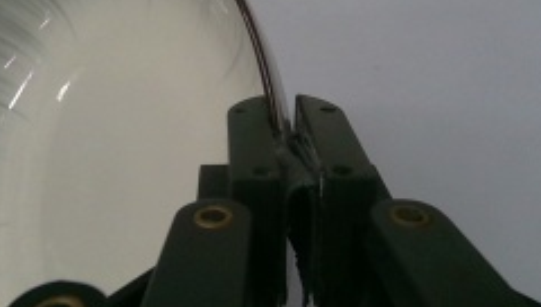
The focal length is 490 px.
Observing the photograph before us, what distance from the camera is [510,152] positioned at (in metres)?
0.175

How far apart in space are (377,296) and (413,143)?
12.5cm

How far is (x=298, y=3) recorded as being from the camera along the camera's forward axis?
241 millimetres

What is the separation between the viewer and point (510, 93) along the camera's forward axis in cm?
18.2

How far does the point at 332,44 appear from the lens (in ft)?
0.733

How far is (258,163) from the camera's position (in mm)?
82

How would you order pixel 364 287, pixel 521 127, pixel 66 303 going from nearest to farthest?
pixel 66 303
pixel 364 287
pixel 521 127

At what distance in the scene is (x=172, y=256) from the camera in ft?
0.210

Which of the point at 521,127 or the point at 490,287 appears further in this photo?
the point at 521,127

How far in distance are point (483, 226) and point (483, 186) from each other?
14 millimetres

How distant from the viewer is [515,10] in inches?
7.57

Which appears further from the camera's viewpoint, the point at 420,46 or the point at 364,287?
the point at 420,46

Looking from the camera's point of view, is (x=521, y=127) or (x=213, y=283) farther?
(x=521, y=127)

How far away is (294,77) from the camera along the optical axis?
225 mm

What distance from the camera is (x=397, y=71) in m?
0.204

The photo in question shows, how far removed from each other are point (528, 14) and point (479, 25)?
0.018 meters

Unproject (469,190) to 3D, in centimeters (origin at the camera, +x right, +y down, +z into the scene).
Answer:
(6.9, 1.2, 17.6)

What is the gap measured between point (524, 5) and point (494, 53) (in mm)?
23

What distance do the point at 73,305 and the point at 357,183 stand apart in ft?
0.141

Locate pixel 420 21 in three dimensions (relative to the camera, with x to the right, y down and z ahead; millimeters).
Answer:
(63, -56, 208)

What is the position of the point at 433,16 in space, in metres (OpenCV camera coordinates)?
(0.069, -0.058, 0.206)

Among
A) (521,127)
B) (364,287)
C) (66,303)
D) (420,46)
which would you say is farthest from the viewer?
(420,46)

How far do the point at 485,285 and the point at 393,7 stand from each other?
0.178 meters
